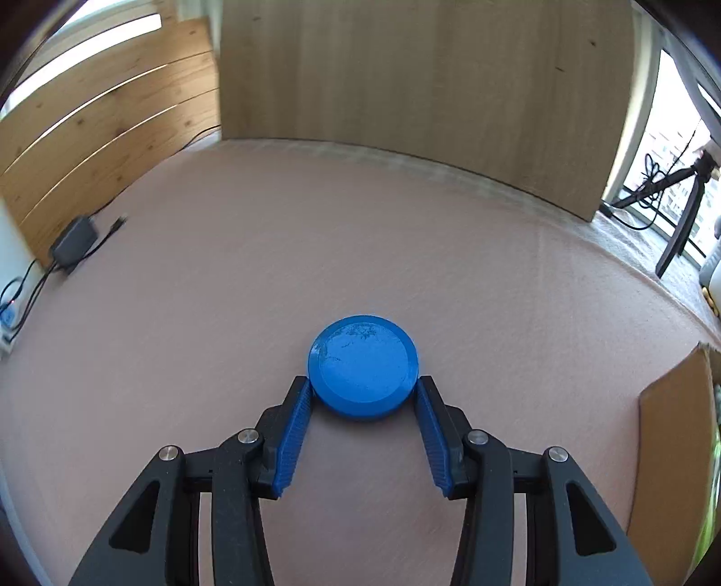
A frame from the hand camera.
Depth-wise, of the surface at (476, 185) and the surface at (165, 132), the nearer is the surface at (476, 185).
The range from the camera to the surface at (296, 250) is 181 millimeters.
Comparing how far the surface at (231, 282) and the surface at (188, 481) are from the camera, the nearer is the surface at (188, 481).
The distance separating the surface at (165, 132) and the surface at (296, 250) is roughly 422 millimeters.
